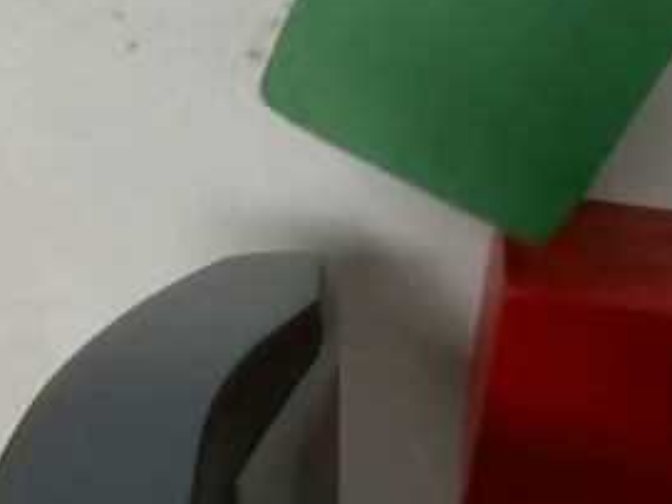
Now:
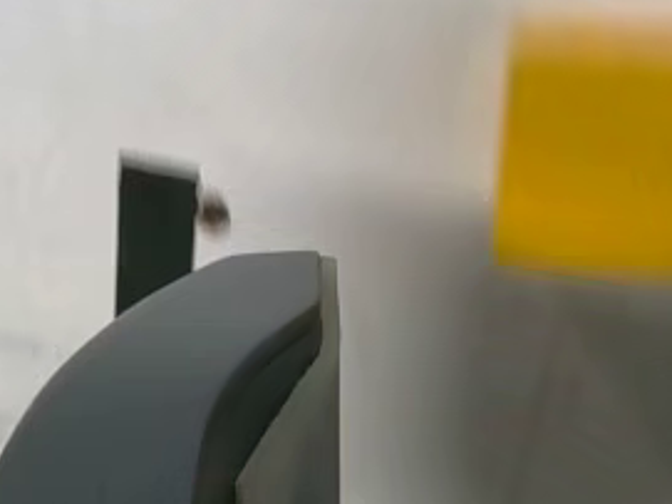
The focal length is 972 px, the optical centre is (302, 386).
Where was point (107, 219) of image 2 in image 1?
out of view
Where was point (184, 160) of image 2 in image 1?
out of view
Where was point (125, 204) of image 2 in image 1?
out of view
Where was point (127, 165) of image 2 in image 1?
out of view
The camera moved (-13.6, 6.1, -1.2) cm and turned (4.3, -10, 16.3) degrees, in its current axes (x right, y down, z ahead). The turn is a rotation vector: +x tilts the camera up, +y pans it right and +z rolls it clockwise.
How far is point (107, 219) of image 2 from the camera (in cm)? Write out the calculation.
Match in image 1: out of view, so can't triangulate
Estimated depth ≈ 24.0 cm
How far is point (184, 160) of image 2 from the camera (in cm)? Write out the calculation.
Match in image 1: out of view, so can't triangulate
Estimated depth ≈ 22.8 cm
